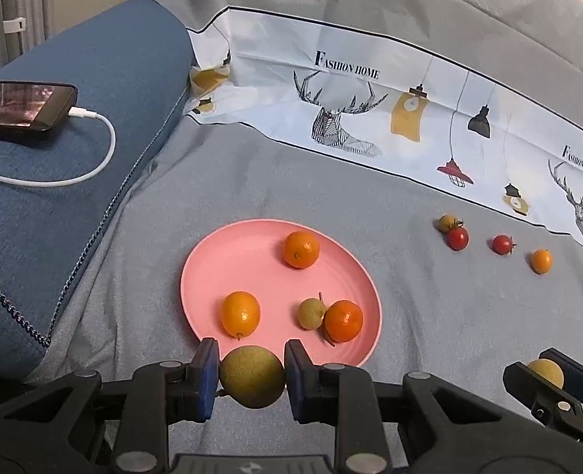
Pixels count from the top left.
**Question:** depth from camera for pixel (x=154, y=289)
**Answer:** 342 millimeters

**Question:** How far is pixel (x=154, y=289) away from pixel (x=130, y=50)?
**Answer:** 294 millimeters

**Question:** Could you tell me how far apart pixel (x=210, y=212) and pixel (x=100, y=51) really are?
**Answer:** 234 millimeters

**Question:** If you measured from the camera, would pixel (x=452, y=304) or pixel (x=283, y=165) be closer?
**Answer:** Pixel (x=452, y=304)

**Question:** How much distance separates the camera from pixel (x=240, y=177)?
**Answer:** 503 millimeters

**Question:** What's the depth to pixel (x=100, y=51)?
**Answer:** 375 millimeters

**Question:** What's the depth to pixel (x=210, y=212)?
**Answer:** 445 millimeters

**Question:** how far away is pixel (x=130, y=50) from the camera in this shot
**Answer:** 410 millimeters

